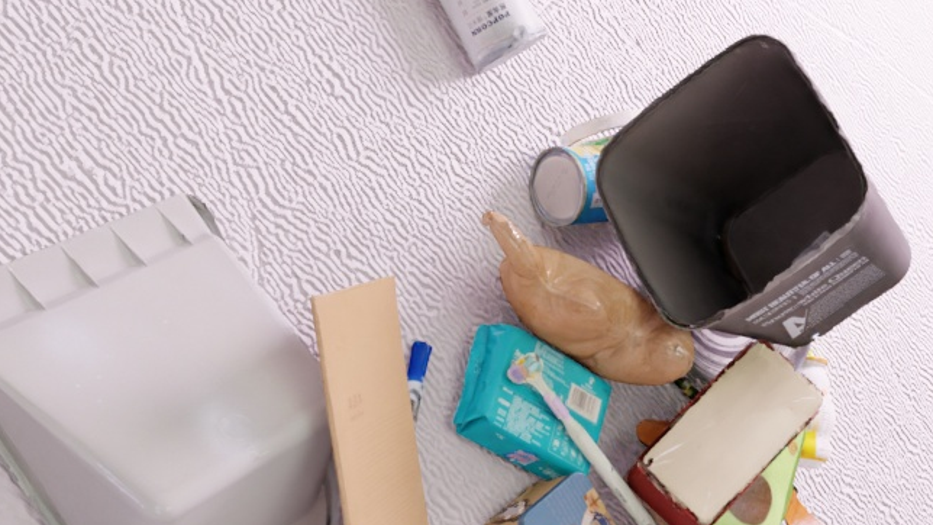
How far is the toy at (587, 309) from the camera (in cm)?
108.6
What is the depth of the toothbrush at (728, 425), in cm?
127.7
